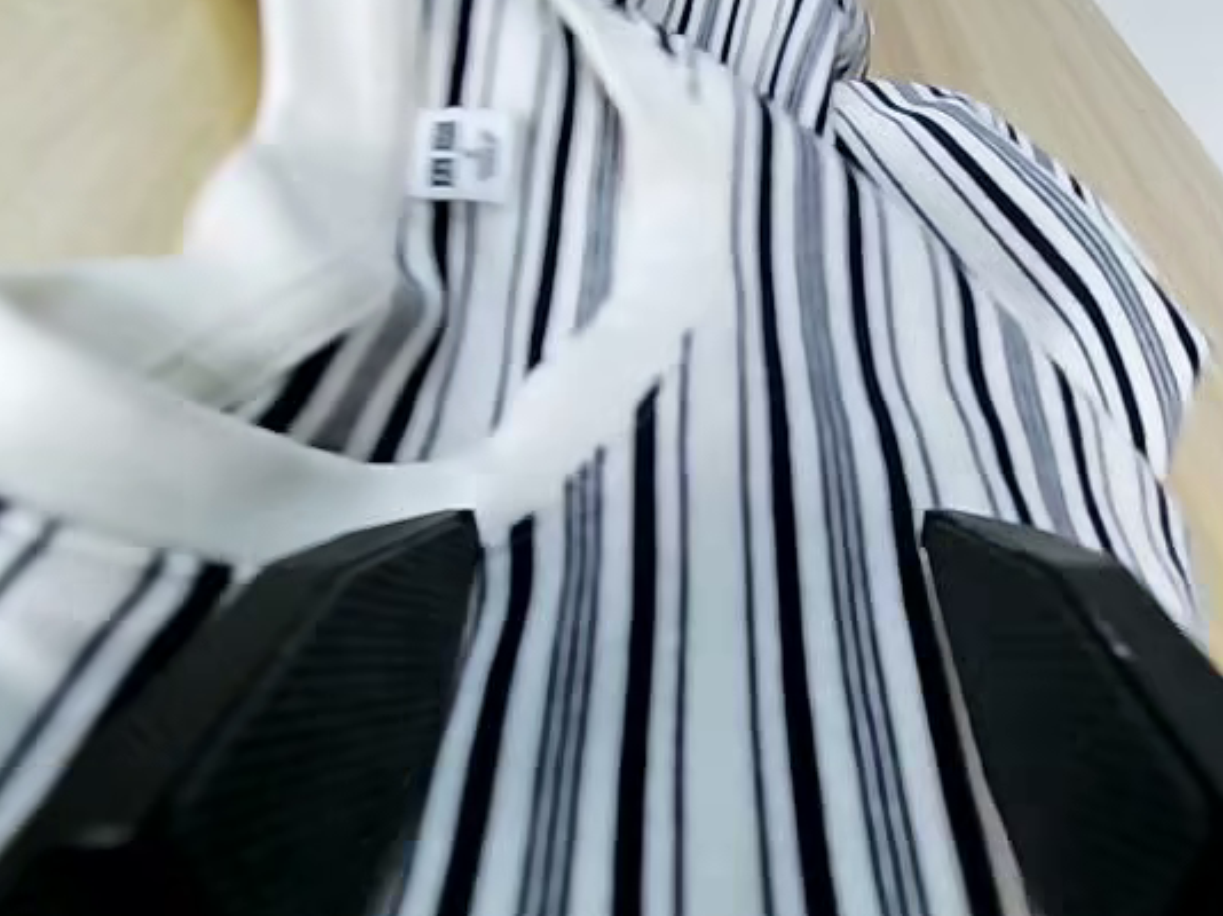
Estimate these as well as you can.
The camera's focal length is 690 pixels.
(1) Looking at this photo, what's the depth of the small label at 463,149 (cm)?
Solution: 14.6 cm.
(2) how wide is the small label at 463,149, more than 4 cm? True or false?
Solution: False.
